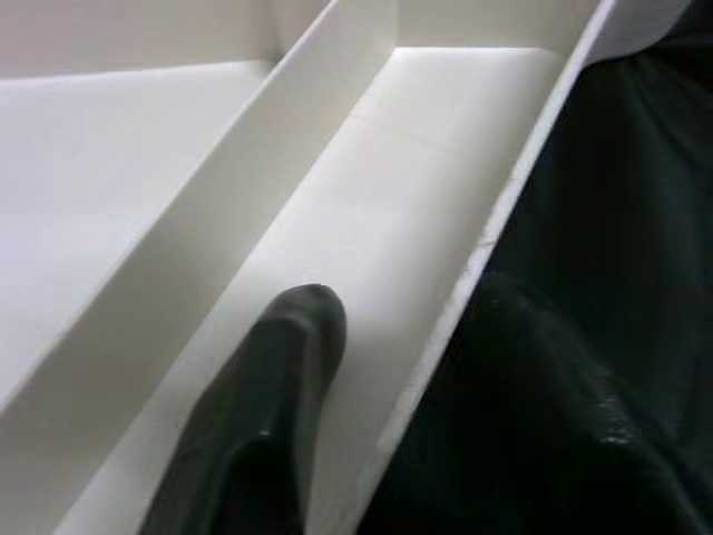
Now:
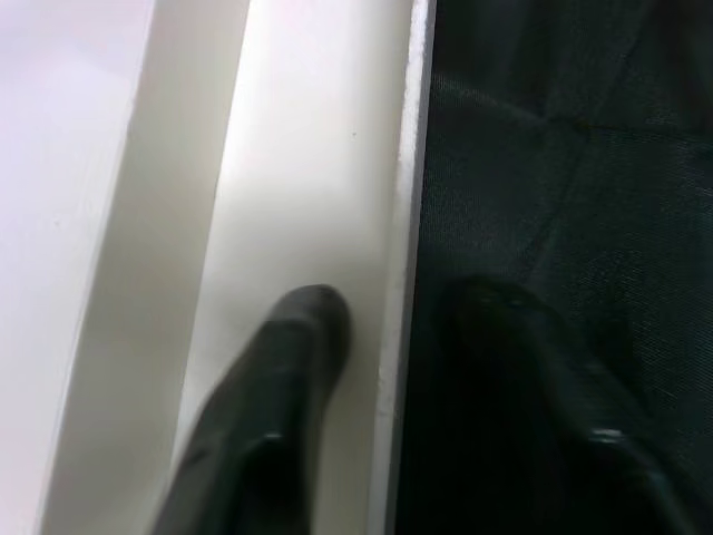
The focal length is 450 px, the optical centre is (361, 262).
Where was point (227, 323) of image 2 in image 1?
out of view
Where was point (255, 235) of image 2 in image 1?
out of view
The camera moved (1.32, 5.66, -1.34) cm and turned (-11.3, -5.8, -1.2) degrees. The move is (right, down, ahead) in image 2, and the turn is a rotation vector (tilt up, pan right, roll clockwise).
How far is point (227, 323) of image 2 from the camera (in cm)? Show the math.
In image 1: out of view, so can't triangulate
Depth ≈ 12.4 cm
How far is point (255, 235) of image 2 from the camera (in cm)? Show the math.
In image 1: out of view, so can't triangulate
Depth ≈ 12.9 cm
